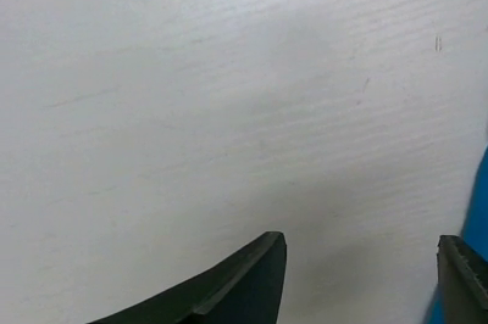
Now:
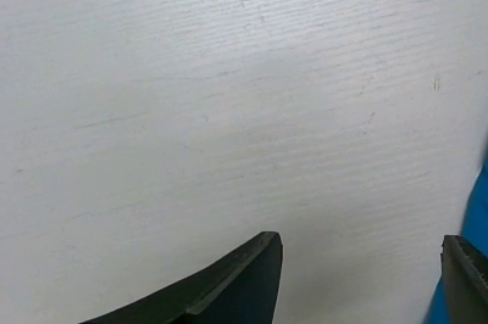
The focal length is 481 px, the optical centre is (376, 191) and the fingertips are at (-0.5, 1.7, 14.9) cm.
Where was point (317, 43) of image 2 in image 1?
[301, 2]
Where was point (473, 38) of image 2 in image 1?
out of view
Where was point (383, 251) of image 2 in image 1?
[385, 231]
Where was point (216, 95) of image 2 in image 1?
[193, 66]
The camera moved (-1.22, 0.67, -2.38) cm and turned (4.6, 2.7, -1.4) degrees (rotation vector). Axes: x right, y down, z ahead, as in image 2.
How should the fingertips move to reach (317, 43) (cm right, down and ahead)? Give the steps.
In image 1: (301, 2)
Lens distortion: small
With the camera's turn undone = (301, 2) rotated by (-4.6, -2.7, 1.4) degrees = (284, 42)
Parallax in x = 284 − 317 = -33 px
Pixels from centre = 284 − 376 = -92 px
Depth = (focal length × move right − pixels from centre × move ahead) ÷ parallax = (481 × (-1.22) − (-92) × (-2.38)) ÷ (-33) = (-586.82 − 218.96) ÷ (-33) = -805.78 ÷ (-33) = 24.4 cm
Right of the camera = (x − centre x) × depth ÷ focal length = (317 − 376) × 24.4 ÷ 481 = -3.0 cm
Down from the camera = (y − centre y) × depth ÷ focal length = (43 − 191) × 24.4 ÷ 481 = -7.5 cm
Offset = (right, down, depth) − fingertips = (-3.0, -7.5, 24.4) − (-0.5, 1.7, 14.9) = (-2.5, -9.2, 9.5) cm
Between the fingers? no
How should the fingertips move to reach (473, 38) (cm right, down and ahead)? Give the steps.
In image 1: out of view, so can't triangulate
Depth ≈ 25.9 cm
Right of the camera = (x − centre x) × depth ÷ focal length = (473 − 376) × 25.9 ÷ 481 = 5.2 cm
Down from the camera = (y − centre y) × depth ÷ focal length = (38 − 191) × 25.9 ÷ 481 = -8.2 cm
Offset = (right, down, depth) − fingertips = (5.2, -8.2, 25.9) − (-0.5, 1.7, 14.9) = (5.7, -9.9, 11.0) cm
Between the fingers? no
